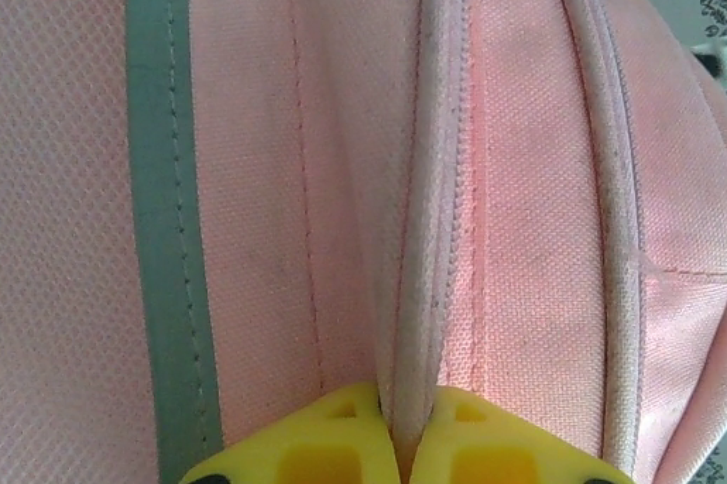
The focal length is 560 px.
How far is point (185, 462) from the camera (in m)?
0.089
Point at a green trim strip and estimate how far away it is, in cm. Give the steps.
Pixel: (158, 44)
Opposite edges: (133, 185), (195, 181)
Apparent span = √((195 − 133)² + (185 − 181)²) = 62 px
True span ≈ 1.0 cm
Depth = focal length × true span ÷ apparent span = 560 × 1.0 ÷ 62 = 9.0 cm
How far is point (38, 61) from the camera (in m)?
0.095
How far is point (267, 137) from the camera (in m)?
0.095
